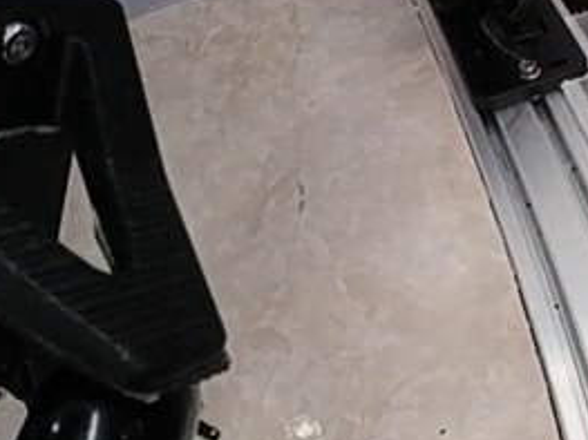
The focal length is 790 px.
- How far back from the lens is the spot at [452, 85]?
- Around 45 centimeters.
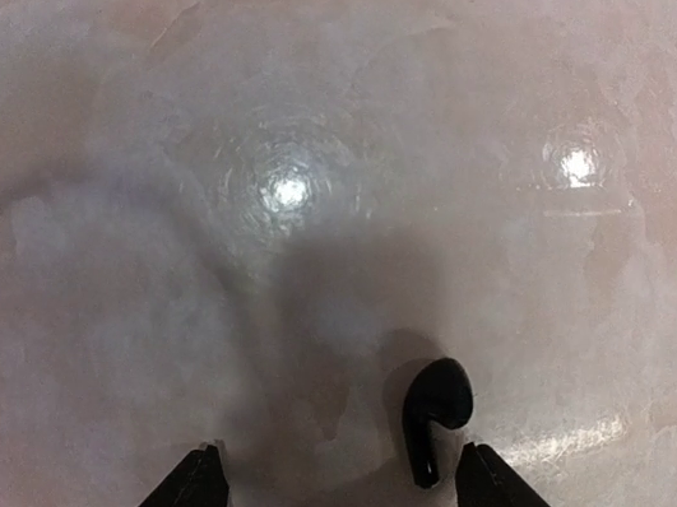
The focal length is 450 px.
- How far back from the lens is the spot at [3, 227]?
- Around 10 centimeters.
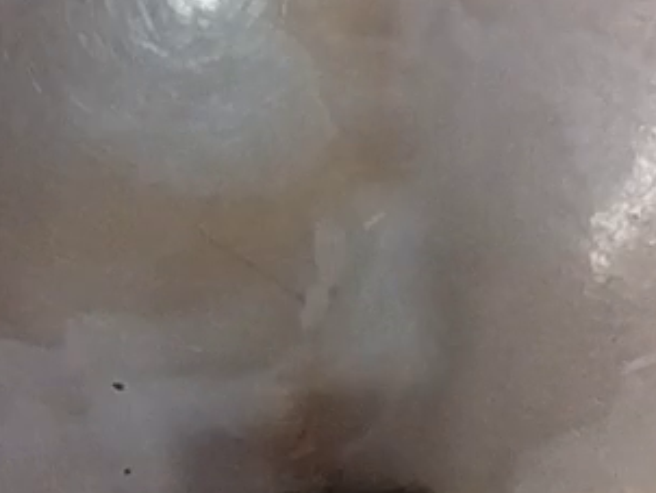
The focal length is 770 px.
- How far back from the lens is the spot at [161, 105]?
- Around 8 centimeters.
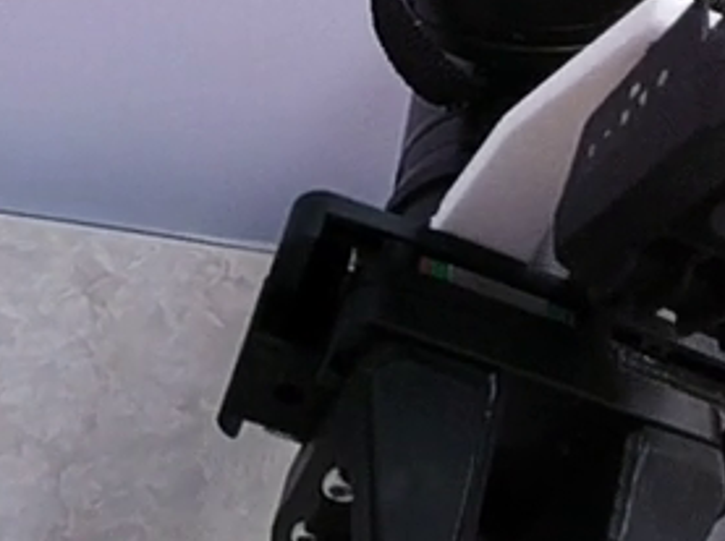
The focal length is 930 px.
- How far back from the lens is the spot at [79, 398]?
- Around 50 centimeters.
